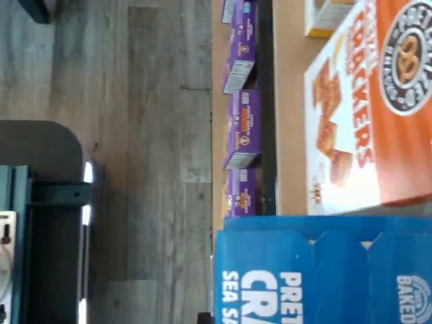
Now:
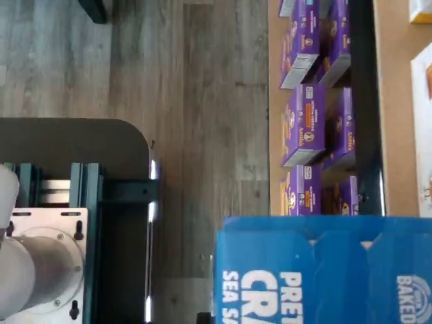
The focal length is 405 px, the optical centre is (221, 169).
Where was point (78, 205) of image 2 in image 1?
[6, 208]
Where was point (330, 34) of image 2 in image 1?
[266, 42]
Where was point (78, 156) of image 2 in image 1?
[7, 158]
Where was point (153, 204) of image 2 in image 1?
[87, 206]
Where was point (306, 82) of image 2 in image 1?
[246, 87]
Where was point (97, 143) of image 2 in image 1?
[28, 145]
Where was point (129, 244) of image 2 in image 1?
[61, 247]
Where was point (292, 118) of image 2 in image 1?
[230, 122]
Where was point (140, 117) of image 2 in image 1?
[83, 118]
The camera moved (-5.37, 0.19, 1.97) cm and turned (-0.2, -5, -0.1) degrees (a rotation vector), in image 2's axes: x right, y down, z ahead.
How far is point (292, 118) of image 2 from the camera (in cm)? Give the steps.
Same point in image 1: (230, 122)
Lens distortion: small
Corrected for the turn = (230, 122) rotated by (0.2, 5, 0.1) degrees = (266, 120)
Disparity in x = 266 - 292 = -26 px
Pixels from centre = 266 - 221 = 45 px
Depth = (focal length × move right - pixels from centre × move ahead) / disparity = (405 × (-5.37) - 45 × 1.97) / (-26) = (-2174.85 - 88.65) / (-26) = -2263.5 / (-26) = 87.1 cm
